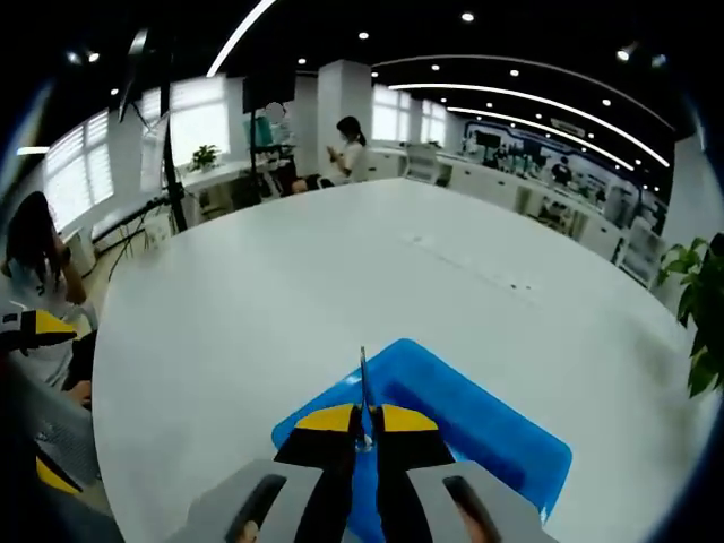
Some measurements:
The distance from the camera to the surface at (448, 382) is 15.4 centimeters.
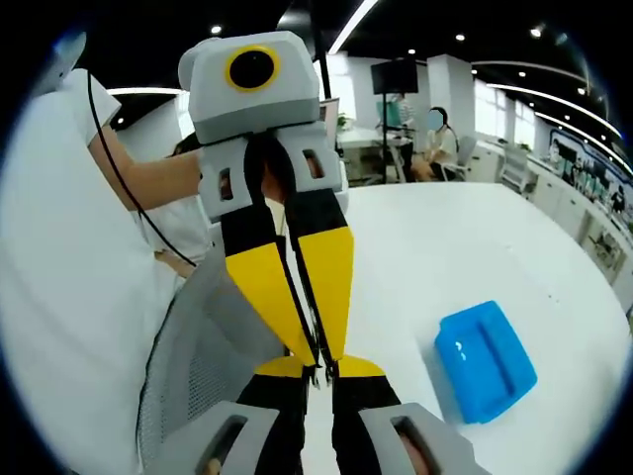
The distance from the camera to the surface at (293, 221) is 8.8 centimeters.
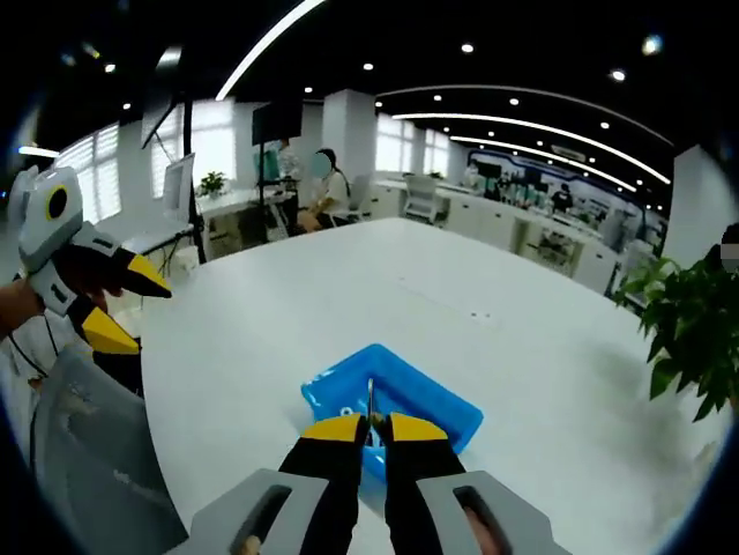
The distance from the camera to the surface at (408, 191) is 293.6 centimeters.
